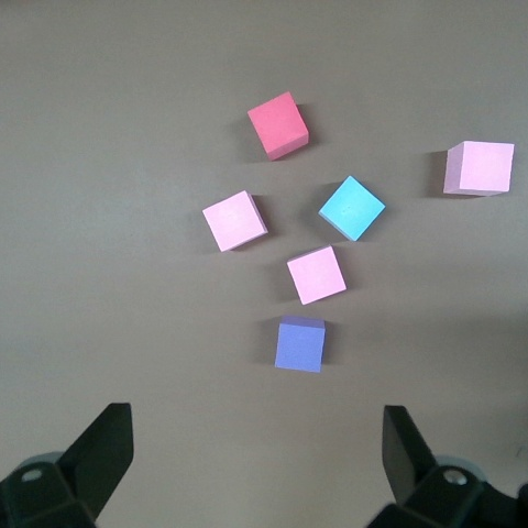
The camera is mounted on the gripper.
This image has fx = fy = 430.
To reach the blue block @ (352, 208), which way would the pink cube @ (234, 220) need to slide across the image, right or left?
right
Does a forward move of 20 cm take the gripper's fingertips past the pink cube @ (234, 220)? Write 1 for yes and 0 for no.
0
